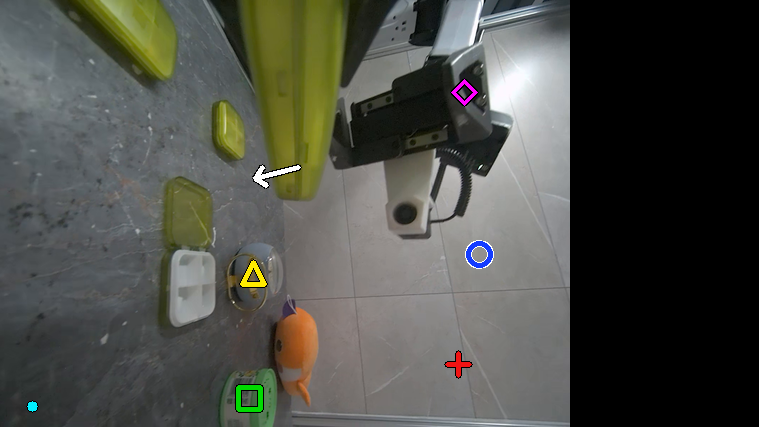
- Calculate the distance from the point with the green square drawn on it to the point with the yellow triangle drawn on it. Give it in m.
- 0.140 m
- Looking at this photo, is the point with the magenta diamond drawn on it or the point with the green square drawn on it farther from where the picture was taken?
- the point with the green square drawn on it
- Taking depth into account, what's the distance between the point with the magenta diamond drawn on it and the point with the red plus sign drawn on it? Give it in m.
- 0.654 m
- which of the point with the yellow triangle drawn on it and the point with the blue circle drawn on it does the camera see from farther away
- the point with the blue circle drawn on it
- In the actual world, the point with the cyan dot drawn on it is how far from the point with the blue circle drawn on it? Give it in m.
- 0.791 m
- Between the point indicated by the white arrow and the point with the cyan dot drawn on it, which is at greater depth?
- the point indicated by the white arrow
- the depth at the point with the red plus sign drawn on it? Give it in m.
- 0.562 m
